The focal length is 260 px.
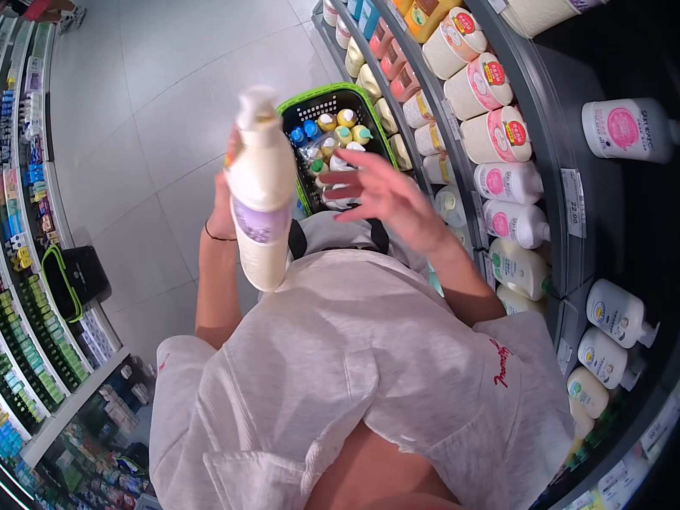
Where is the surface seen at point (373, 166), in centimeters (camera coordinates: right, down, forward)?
(3.6, -9.0, 25.5)

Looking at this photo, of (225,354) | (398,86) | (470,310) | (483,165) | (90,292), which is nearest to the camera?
(225,354)

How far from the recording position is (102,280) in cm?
135.3

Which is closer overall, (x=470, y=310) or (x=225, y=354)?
(x=225, y=354)

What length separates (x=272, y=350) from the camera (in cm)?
22.7

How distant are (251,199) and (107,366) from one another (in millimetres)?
2199

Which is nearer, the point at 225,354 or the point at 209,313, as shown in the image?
the point at 225,354

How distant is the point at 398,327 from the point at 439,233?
0.345ft

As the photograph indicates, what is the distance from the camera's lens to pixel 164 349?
0.894 ft

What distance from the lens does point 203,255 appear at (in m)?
0.320

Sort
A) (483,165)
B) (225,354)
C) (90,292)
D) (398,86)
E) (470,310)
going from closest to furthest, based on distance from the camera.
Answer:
(225,354) → (470,310) → (483,165) → (398,86) → (90,292)

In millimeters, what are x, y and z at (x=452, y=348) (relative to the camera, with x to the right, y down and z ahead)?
(103, 83, 209)

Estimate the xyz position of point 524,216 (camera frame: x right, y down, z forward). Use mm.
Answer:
(391, -78, 445)

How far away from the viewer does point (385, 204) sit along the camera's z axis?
0.224 m

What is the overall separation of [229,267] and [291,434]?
25.4 centimetres

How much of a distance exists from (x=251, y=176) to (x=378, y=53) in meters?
0.855

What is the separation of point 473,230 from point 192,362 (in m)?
0.674

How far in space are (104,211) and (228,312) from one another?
5.908 ft

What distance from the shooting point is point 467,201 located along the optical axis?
0.613 m

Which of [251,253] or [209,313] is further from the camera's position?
[209,313]

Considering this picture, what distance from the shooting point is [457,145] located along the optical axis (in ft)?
1.831

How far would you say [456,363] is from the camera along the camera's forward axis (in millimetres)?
199

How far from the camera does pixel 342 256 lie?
376 millimetres
